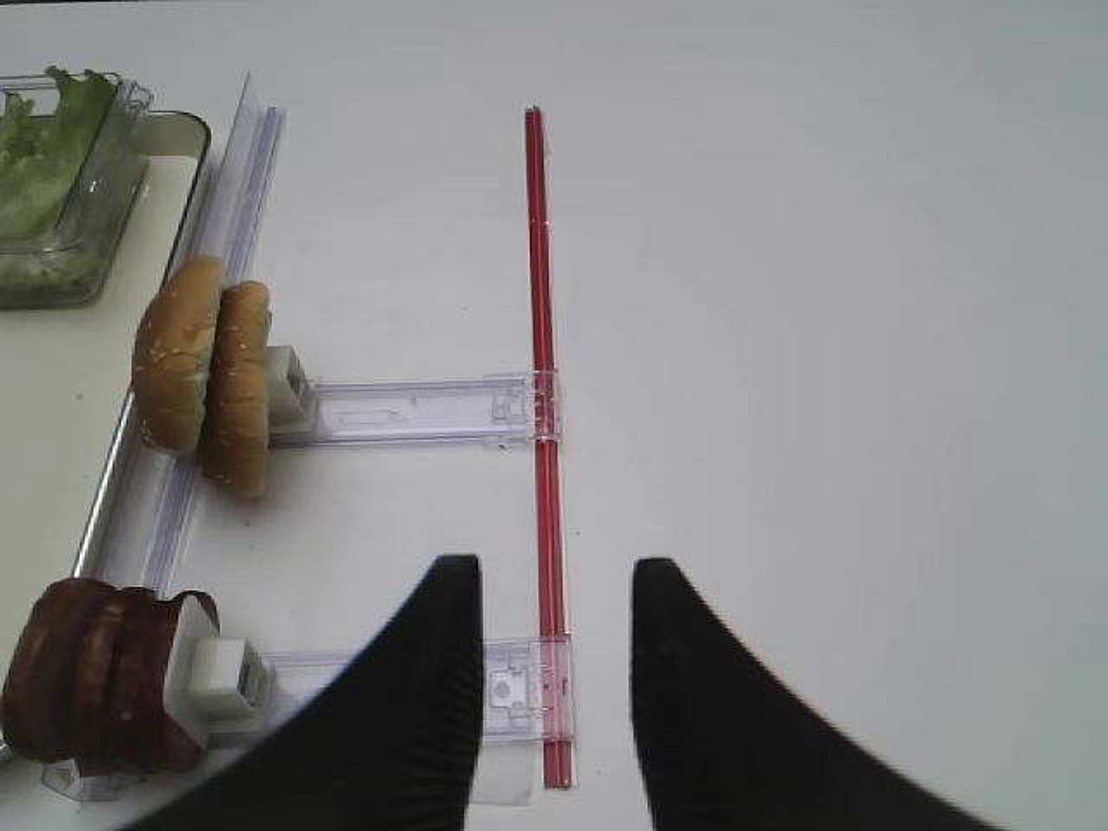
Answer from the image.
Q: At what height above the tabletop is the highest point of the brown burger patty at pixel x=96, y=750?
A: 6.0 cm
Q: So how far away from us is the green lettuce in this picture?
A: 43.8 cm
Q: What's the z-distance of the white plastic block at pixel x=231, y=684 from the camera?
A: 28.6 cm
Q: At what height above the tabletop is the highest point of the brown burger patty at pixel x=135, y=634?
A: 5.7 cm
